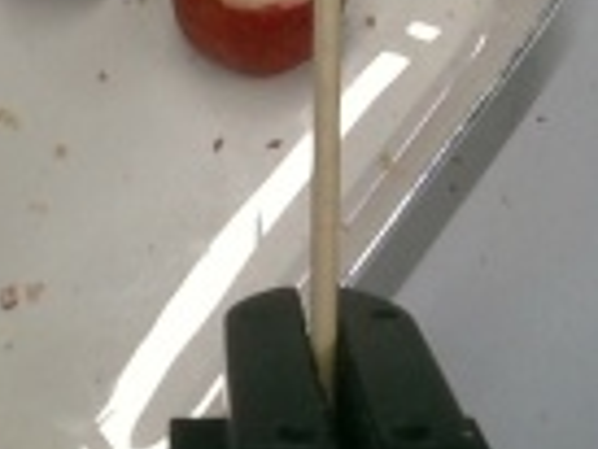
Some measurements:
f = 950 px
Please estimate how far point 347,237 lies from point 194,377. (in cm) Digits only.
3.6
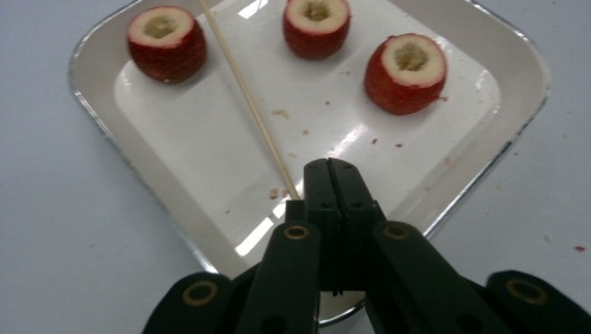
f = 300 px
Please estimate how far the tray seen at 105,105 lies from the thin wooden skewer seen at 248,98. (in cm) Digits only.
5.9
